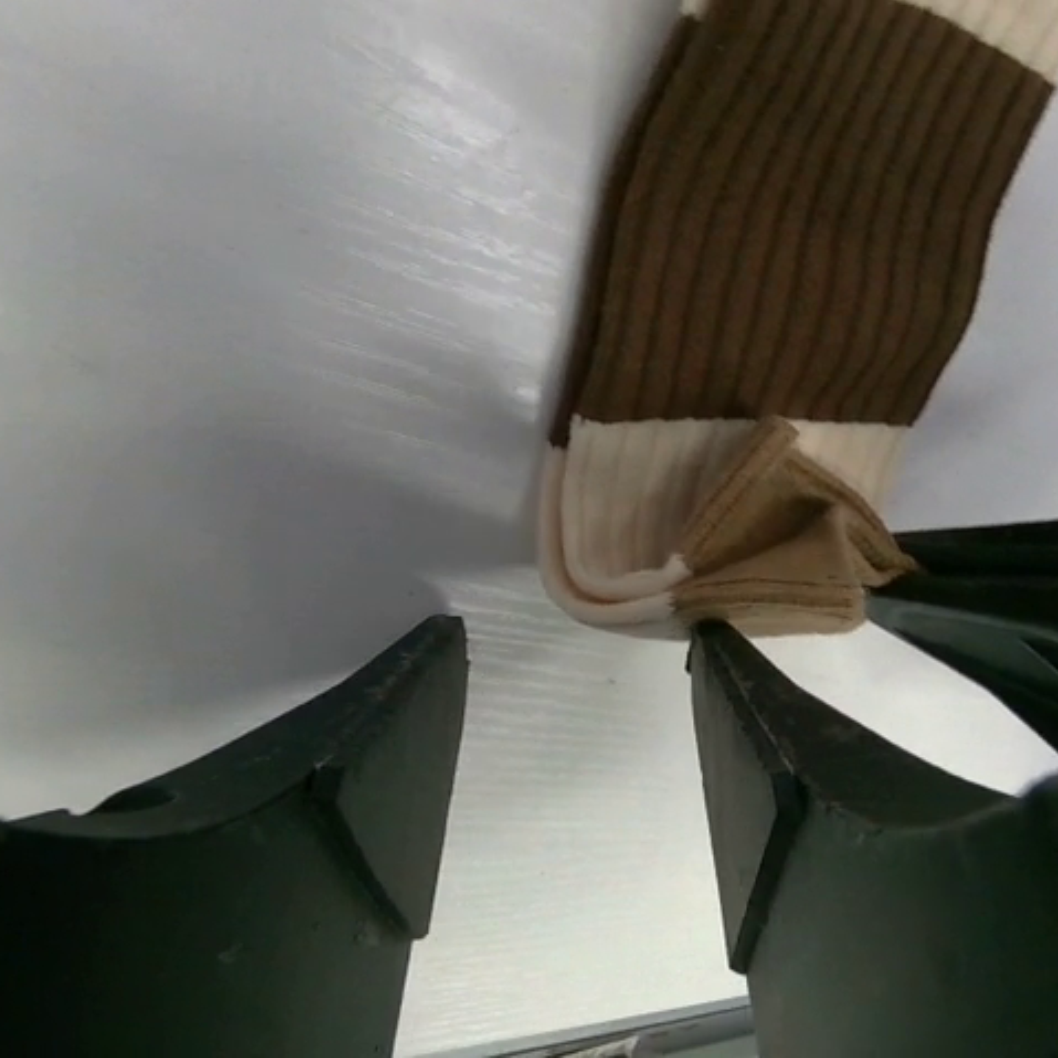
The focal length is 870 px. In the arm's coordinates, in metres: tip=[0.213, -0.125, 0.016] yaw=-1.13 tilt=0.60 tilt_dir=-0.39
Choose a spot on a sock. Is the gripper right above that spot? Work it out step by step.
Sock: at (818, 157)
Going straight down, the gripper lands at: (552, 604)
Offset right in the picture ≈ 0.045 m
Offset up in the picture ≈ 0.074 m
Picture right, in the arm's axes = (cos(yaw), sin(yaw)) = (cos(-1.13), sin(-1.13)) = (0.427, -0.904)
Picture up, in the arm's axes = (-sin(yaw), cos(yaw)) = (0.904, 0.427)
Move = offset right * picture right + offset up * picture up = 0.045 * (0.427, -0.904) + 0.074 * (0.904, 0.427) = (0.086, -0.009) m
New position = tip + move = (0.213, -0.125) + (0.086, -0.009) = (0.299, -0.134) m
Distance to move = sqrt(0.086^2 + (-0.009)^2) = 0.086 m
Lined up (within 0.02 m)? 0.086 >= 0.02, so no
